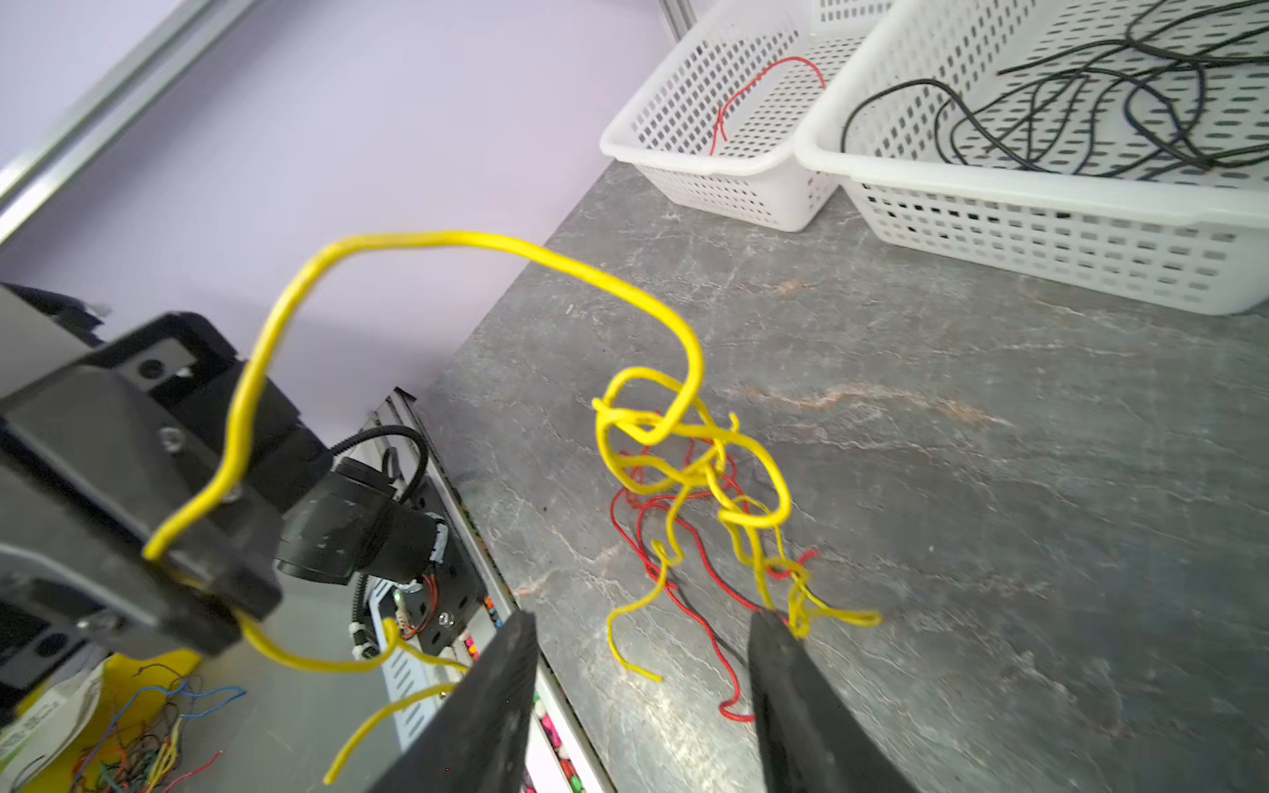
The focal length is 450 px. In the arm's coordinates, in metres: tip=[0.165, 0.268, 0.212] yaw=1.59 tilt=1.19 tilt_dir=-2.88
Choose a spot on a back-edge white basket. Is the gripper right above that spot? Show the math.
Back-edge white basket: at (1160, 243)
Where the gripper would land: (833, 697)
Offset right in the picture ≈ 0.194 m
Offset up in the picture ≈ 0.147 m
Picture right, in the arm's axes = (cos(yaw), sin(yaw)) = (cos(1.59), sin(1.59)) = (-0.019, 1.000)
Picture up, in the arm's axes = (-sin(yaw), cos(yaw)) = (-1.000, -0.019)
Move = offset right · picture right + offset up · picture up = 0.194 · (-0.019, 1.000) + 0.147 · (-1.000, -0.019) = (-0.151, 0.191) m
Target = tip + move = (0.165, 0.268) + (-0.151, 0.191) = (0.014, 0.459) m
Length of the move = √((-0.151)² + 0.191²) = 0.243 m
Lined up (within 0.02 m)? 0.243 ≥ 0.02, so no
